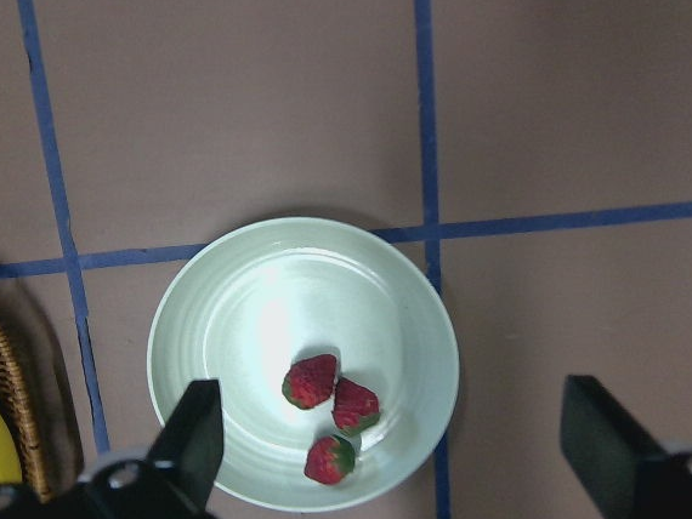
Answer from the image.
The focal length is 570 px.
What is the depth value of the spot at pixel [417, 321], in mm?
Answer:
358 mm
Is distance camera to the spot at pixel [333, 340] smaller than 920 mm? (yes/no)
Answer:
yes
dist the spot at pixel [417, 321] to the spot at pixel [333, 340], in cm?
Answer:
5.6 cm
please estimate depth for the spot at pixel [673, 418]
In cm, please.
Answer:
37.7 cm
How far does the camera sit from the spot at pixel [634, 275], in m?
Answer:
0.357 m
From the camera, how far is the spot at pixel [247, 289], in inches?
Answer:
14.4 in
